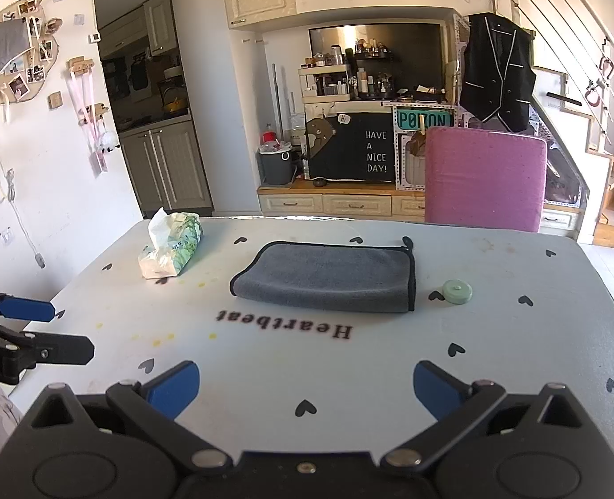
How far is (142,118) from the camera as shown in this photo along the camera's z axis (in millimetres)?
2691

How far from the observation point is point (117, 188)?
50.19 inches

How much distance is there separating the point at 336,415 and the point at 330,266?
11.53 inches

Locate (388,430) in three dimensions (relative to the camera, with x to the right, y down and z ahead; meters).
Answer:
(0.090, 0.196, 0.315)

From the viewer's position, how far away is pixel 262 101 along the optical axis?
7.798 feet

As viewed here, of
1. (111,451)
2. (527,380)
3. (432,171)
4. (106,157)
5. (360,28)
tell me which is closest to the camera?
(111,451)

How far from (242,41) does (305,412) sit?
7.886 ft

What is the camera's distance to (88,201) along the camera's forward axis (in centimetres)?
112.8

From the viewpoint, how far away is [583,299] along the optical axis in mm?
427

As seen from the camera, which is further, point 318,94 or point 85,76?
point 318,94

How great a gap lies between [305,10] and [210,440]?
84.25 inches

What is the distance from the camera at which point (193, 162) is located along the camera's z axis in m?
2.507

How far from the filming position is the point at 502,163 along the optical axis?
1.614 meters

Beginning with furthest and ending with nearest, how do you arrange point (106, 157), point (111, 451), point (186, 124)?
point (186, 124) > point (106, 157) > point (111, 451)

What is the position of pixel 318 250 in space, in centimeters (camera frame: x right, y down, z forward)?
(2.2, 0.2, 64.2)

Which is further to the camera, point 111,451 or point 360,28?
point 360,28

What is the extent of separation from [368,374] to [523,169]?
1801 millimetres

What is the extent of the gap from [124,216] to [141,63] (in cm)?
221.6

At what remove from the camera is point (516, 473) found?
0.041 meters

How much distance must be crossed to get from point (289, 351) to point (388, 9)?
2.070 m

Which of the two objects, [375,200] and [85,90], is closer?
[85,90]

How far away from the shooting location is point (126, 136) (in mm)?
2504

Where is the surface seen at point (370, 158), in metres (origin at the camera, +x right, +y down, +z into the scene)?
(0.422, -0.618, 2.151)
